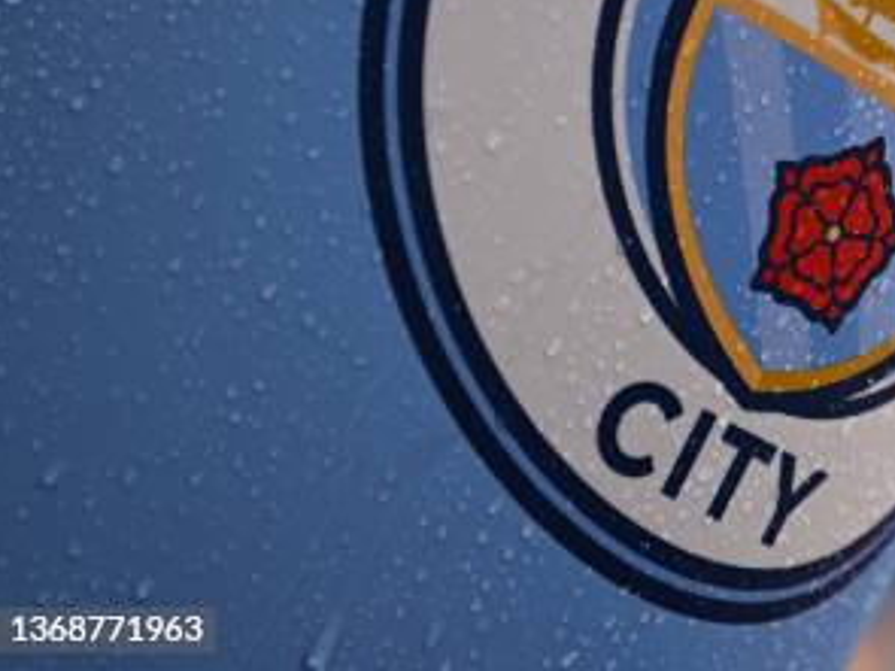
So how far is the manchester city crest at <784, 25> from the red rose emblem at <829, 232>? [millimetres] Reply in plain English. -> The Euclidean distance from the manchester city crest at <784, 25> to the red rose emblem at <829, 232> measures 49 mm.
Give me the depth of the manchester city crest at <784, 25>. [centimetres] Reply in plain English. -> The camera sees the manchester city crest at <784, 25> at a depth of 75 cm.
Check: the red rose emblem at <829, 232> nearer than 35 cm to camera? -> No.
